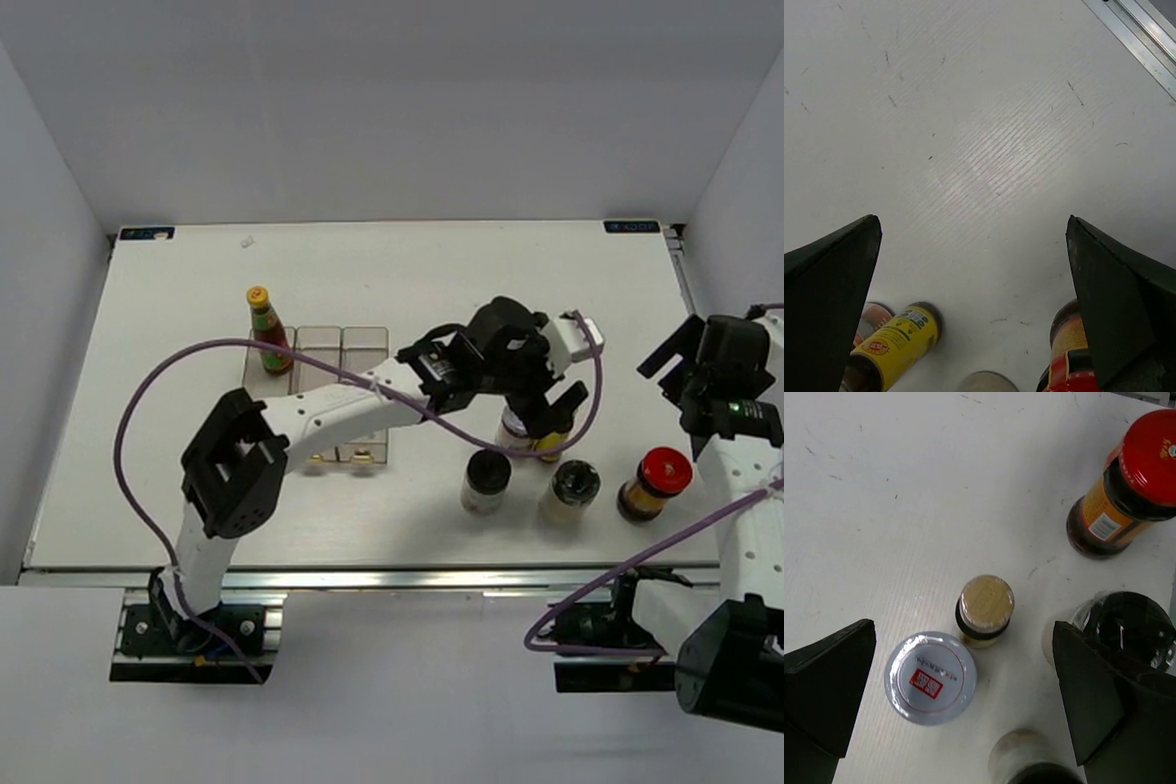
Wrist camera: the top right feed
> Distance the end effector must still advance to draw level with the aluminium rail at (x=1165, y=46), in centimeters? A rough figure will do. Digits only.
20
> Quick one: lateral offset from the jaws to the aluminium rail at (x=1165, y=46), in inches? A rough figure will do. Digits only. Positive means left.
-6
